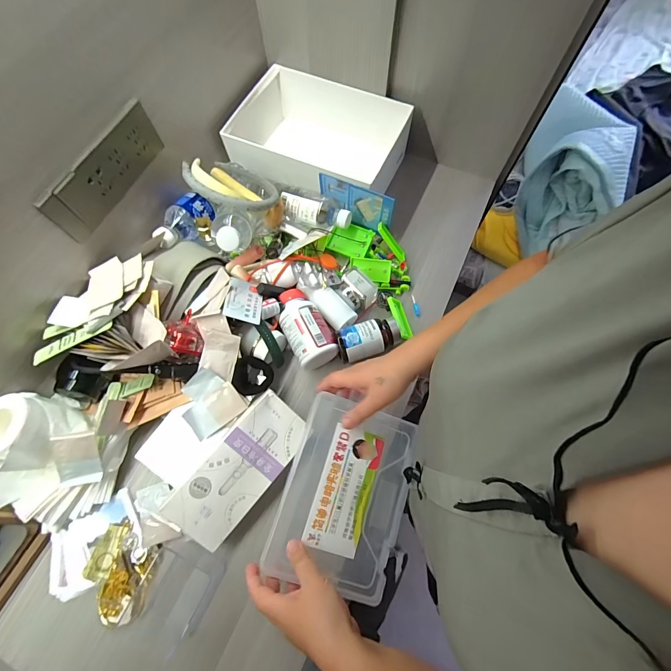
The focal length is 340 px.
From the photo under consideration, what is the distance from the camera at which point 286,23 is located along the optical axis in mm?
627

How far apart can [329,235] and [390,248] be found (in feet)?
0.373

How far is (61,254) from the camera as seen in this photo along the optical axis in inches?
19.20

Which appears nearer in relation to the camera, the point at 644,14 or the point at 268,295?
the point at 268,295

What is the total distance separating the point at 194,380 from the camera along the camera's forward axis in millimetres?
495

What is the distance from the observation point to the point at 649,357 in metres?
0.165

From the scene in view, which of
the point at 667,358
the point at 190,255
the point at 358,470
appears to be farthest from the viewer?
the point at 190,255

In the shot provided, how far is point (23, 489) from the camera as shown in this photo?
469mm

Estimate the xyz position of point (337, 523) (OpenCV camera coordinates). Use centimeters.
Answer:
(0.2, 23.5, 42.8)

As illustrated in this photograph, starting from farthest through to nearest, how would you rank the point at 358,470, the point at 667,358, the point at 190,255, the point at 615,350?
the point at 190,255
the point at 358,470
the point at 615,350
the point at 667,358

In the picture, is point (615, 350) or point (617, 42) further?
point (617, 42)

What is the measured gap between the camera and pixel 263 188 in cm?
63.3

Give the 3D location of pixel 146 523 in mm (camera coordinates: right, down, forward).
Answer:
(-269, 268, 489)

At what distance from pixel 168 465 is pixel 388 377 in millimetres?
337

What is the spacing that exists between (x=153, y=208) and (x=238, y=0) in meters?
0.366

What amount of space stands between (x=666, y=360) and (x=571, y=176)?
0.798 m

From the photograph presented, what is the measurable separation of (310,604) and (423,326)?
1.379 ft

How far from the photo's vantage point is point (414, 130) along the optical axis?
665mm

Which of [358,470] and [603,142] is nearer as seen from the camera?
[358,470]

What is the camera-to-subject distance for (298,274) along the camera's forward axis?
0.575m

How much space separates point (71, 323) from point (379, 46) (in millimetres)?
725

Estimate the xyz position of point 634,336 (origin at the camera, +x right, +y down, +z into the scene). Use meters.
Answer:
(0.154, 0.000, 0.176)

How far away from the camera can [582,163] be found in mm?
708
